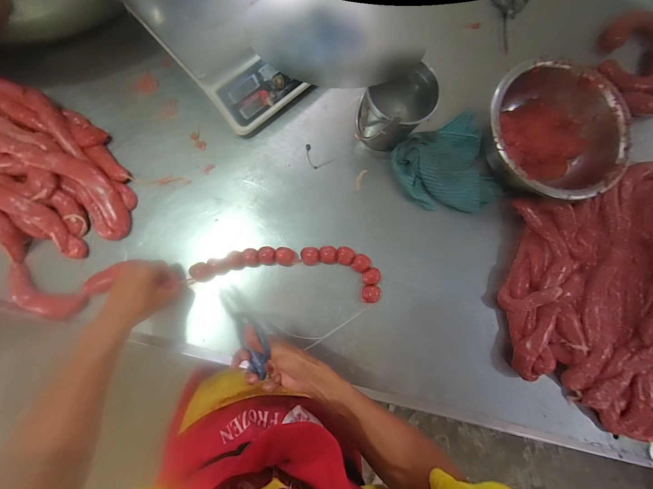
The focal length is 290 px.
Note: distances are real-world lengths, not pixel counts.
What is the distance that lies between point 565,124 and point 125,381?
3.265 ft

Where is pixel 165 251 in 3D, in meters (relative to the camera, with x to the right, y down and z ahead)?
(-0.312, 0.013, 0.555)

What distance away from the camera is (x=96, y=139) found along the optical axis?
544 mm

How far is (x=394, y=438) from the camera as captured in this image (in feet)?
1.212

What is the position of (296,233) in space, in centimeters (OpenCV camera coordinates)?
(-6.1, -2.3, 58.6)

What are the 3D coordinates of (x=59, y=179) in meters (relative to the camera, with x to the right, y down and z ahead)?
(-0.479, -0.116, 0.513)

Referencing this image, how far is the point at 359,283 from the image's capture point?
577 mm

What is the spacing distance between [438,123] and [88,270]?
0.778m

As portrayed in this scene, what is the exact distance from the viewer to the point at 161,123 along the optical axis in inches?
23.01

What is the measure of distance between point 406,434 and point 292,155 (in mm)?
522

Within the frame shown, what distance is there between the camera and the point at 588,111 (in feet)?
1.981

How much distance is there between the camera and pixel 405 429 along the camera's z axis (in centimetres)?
37.1

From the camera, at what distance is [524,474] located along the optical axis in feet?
4.614

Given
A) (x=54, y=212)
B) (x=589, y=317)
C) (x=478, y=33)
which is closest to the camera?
(x=54, y=212)

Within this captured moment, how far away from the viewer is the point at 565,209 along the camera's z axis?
58.0 centimetres

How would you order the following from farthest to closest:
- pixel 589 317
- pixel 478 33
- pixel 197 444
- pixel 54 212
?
1. pixel 478 33
2. pixel 589 317
3. pixel 54 212
4. pixel 197 444

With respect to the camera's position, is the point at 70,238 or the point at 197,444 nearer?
the point at 197,444

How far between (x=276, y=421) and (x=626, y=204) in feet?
2.744

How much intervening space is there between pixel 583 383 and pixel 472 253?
331 mm

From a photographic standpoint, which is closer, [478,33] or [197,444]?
[197,444]

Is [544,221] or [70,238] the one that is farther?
[544,221]

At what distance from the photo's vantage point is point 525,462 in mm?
1391

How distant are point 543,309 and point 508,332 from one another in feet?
0.262
